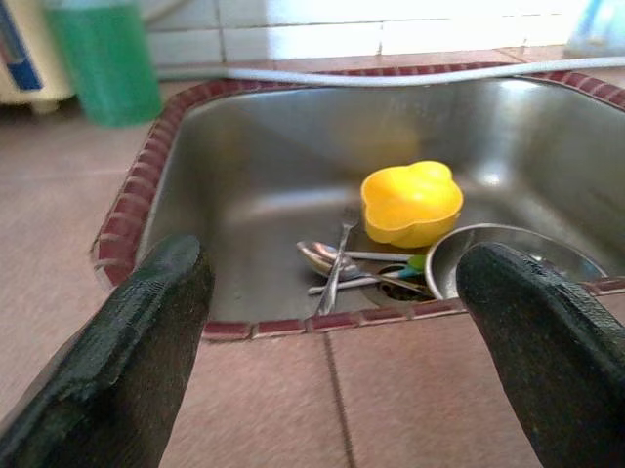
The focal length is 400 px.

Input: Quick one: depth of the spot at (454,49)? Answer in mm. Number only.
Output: 494
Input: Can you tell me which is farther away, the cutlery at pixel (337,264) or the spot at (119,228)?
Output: cutlery at pixel (337,264)
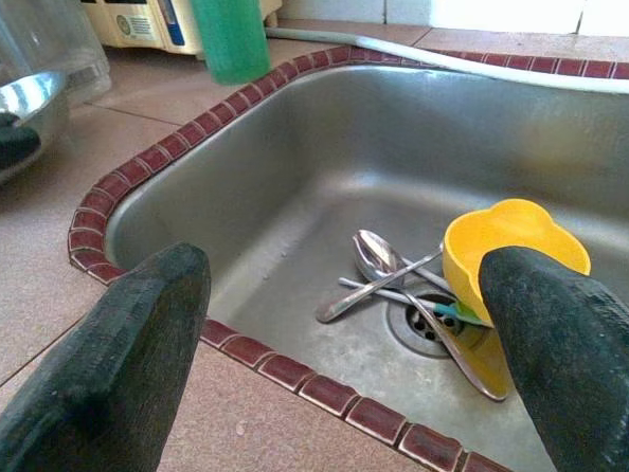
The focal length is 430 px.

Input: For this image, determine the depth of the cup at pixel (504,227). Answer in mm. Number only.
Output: 370
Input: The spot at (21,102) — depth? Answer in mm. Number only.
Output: 344
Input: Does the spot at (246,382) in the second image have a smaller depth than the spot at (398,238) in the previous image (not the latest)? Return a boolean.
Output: true
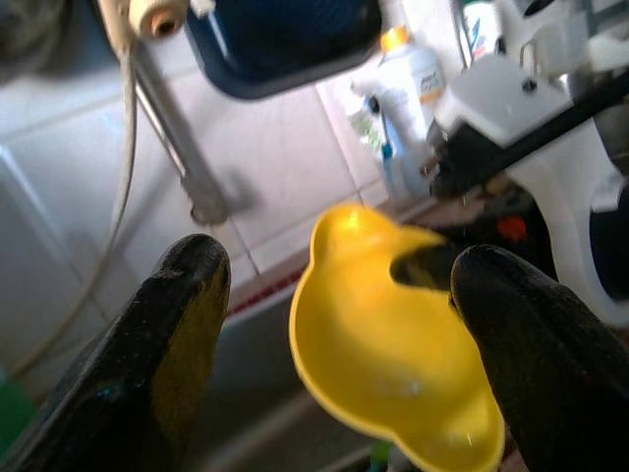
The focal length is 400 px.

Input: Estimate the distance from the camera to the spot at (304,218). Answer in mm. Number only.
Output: 578
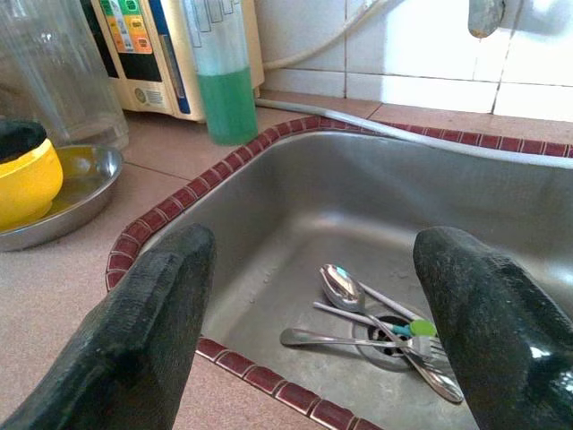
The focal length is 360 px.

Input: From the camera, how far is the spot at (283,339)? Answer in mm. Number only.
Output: 387
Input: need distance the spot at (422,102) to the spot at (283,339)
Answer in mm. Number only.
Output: 340
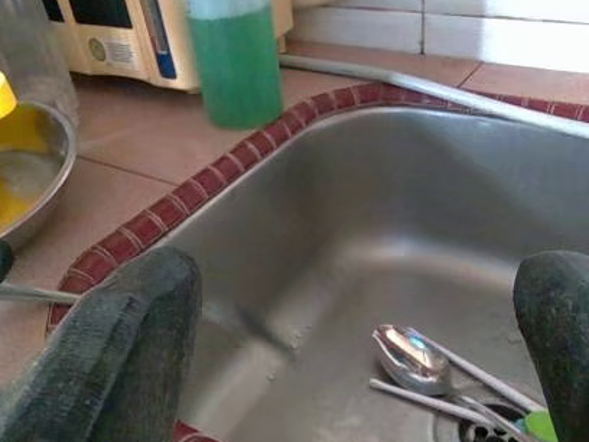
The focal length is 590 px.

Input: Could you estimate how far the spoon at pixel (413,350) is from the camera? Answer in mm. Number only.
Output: 420
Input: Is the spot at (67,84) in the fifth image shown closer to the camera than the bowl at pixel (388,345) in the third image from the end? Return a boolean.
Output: false
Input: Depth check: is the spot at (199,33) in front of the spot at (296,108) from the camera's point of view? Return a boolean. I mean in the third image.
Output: true
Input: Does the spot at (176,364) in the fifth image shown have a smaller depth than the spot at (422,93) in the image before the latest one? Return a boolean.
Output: true
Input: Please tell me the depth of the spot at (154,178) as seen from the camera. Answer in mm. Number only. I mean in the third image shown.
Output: 482
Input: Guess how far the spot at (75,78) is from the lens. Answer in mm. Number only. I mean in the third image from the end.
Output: 436
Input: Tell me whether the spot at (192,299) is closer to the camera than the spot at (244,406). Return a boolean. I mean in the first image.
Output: true
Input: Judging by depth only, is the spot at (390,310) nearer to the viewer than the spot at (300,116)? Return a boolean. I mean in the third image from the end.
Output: true
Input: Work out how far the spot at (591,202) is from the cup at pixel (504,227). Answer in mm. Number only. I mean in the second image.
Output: 83
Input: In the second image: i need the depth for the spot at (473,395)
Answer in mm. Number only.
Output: 312
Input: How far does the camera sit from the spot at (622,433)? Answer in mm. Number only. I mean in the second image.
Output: 60
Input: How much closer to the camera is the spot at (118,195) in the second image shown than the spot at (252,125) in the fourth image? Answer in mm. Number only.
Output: 133
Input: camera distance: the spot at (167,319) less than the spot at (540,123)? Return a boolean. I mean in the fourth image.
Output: true
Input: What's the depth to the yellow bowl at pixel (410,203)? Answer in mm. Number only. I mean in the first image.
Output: 422
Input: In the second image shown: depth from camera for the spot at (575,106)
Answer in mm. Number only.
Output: 336
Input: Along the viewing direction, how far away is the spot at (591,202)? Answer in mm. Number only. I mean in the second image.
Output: 376
